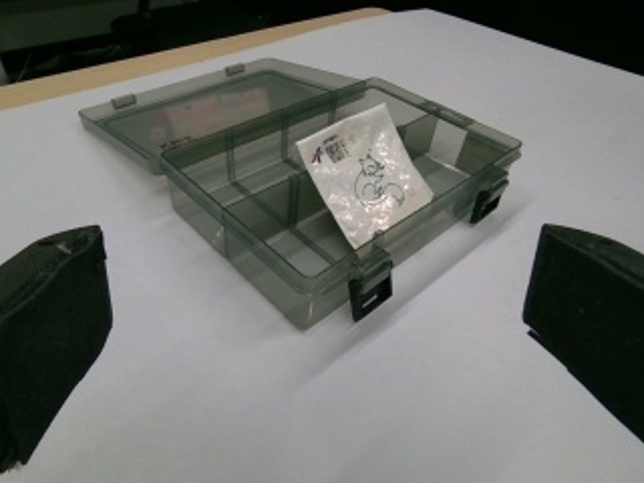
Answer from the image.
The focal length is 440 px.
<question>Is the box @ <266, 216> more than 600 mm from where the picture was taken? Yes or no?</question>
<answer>no</answer>
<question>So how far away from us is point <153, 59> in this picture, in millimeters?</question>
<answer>About 437 mm.</answer>
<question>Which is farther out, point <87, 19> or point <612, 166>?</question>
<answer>Point <87, 19> is the more distant one.</answer>
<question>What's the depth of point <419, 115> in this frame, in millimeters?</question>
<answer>Point <419, 115> sits about 339 mm away.</answer>
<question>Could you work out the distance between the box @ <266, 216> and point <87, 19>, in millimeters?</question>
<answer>It's about 1538 mm.</answer>
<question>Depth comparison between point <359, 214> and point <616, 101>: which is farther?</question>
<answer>point <616, 101></answer>
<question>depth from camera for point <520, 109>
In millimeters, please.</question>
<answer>The camera is 429 mm from point <520, 109>.</answer>
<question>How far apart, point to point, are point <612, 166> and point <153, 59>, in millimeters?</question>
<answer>Just about 433 mm.</answer>
